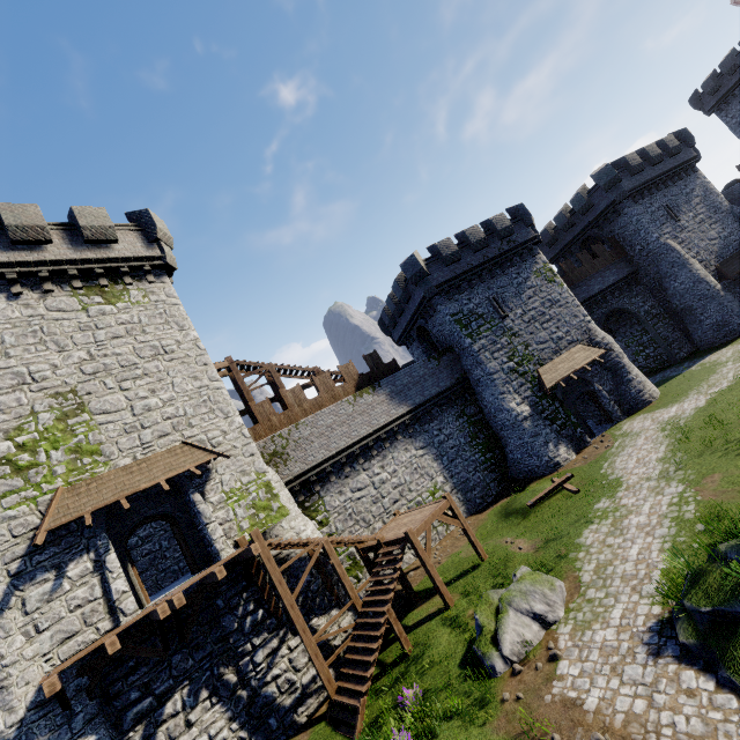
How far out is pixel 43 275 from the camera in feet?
50.8

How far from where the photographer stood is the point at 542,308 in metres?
27.1

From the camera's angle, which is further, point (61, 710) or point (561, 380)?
point (561, 380)

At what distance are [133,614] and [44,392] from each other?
8.61 meters

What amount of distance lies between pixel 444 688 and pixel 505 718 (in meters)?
2.20

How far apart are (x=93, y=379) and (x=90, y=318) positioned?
2.98m

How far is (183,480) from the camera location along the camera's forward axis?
1493 centimetres

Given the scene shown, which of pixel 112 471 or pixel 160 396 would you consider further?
pixel 160 396

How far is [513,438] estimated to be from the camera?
955 inches

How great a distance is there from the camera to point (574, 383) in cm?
2609

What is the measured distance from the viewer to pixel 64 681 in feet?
35.4

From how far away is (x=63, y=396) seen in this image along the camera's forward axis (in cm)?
1412

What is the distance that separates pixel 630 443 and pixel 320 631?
61.0 feet

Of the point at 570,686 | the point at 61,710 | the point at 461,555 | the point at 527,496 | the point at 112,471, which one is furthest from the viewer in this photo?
the point at 527,496

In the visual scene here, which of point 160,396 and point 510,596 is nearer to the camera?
point 510,596

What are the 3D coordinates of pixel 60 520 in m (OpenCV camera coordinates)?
(-9.91, 4.83, 11.85)

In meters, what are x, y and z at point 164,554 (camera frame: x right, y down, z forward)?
(-11.10, 9.98, 20.02)

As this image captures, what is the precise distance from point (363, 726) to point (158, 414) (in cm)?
1328

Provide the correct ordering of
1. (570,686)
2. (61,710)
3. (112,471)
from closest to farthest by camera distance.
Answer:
(570,686), (61,710), (112,471)

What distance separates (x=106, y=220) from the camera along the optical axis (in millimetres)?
17578

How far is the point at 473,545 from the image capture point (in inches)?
655

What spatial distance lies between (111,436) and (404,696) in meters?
13.7

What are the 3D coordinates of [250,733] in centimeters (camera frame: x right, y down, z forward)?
(-399, 1212, 1234)
